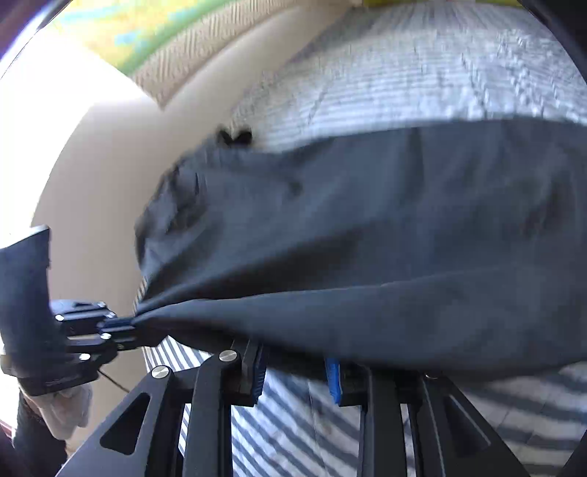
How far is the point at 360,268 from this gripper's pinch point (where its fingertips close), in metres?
0.061

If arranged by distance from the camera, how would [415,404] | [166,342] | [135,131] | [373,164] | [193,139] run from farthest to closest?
[193,139] → [135,131] → [166,342] → [373,164] → [415,404]

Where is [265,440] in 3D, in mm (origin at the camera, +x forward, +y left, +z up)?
(155, 26, -175)

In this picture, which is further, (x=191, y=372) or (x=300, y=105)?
(x=300, y=105)

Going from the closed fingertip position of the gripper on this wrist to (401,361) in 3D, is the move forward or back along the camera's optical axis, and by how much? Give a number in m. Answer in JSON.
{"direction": "back", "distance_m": 0.064}

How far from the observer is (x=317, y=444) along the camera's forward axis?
0.424 feet

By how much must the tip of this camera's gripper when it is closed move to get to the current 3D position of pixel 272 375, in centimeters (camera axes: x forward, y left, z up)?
(5.3, 2.0, -7.5)

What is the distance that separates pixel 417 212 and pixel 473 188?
0.182 ft

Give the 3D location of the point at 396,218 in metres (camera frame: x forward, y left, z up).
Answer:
(0.158, -0.077, 0.025)

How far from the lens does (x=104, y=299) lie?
19.78 inches

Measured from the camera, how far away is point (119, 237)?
0.532 m

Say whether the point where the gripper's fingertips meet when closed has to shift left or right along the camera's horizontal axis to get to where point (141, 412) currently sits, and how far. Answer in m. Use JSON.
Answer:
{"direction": "left", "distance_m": 0.049}

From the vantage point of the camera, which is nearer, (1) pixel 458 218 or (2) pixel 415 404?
(2) pixel 415 404

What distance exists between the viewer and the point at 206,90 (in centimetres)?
52.9

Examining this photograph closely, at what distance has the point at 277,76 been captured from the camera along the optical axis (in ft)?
1.823

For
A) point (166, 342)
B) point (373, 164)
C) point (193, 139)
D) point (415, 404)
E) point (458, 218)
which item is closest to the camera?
point (415, 404)

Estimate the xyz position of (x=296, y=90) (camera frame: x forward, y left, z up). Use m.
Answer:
(0.405, -0.005, 0.351)

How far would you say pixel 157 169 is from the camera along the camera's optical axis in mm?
570

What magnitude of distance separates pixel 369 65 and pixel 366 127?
0.201 m

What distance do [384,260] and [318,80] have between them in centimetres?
41.9

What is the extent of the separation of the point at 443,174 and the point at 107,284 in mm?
792

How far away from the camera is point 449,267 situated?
12.7 cm

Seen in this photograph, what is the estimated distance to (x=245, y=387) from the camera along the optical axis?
0.063m

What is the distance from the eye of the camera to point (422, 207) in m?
0.150

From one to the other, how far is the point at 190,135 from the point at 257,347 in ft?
2.347

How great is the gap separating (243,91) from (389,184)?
2.212 ft
